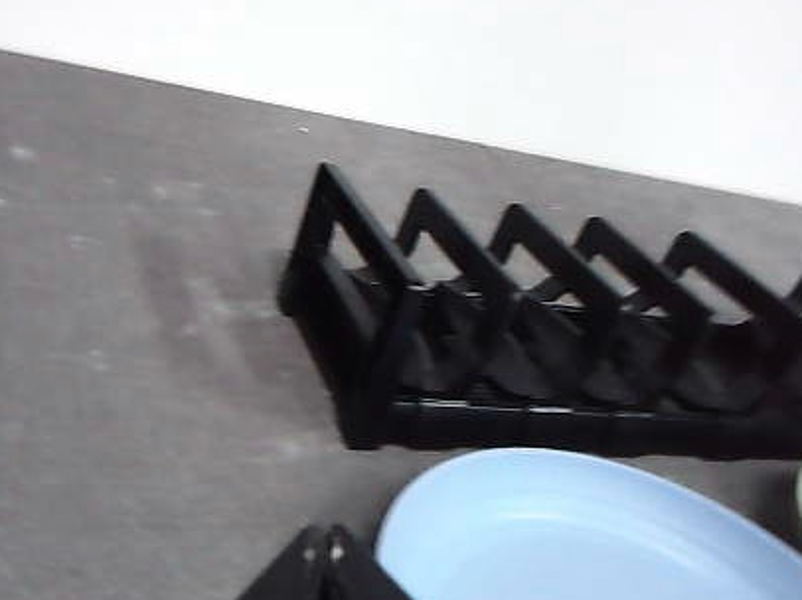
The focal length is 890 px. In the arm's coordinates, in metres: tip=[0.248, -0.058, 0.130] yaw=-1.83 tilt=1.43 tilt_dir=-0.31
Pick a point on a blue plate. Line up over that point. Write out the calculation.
Blue plate: at (625, 591)
Spot straight below the gripper: below the picture
Error right in the picture ≈ 0.150 m
Error up in the picture ≈ 0.149 m
Picture right, in the arm's axes = (cos(yaw), sin(yaw)) = (cos(-1.83), sin(-1.83)) = (-0.256, -0.967)
Picture up, in the arm's axes = (-sin(yaw), cos(yaw)) = (0.967, -0.256)
Move = error right × picture right + error up × picture up = 0.150 × (-0.256, -0.967) + 0.149 × (0.967, -0.256) = (0.106, -0.183) m
Target = tip + move = (0.248, -0.058) + (0.106, -0.183) = (0.354, -0.241) m
Length of the move = √(0.106² + (-0.183)²) = 0.211 m
Already lined up (within 0.02 m)? 0.211 ≥ 0.02, so no
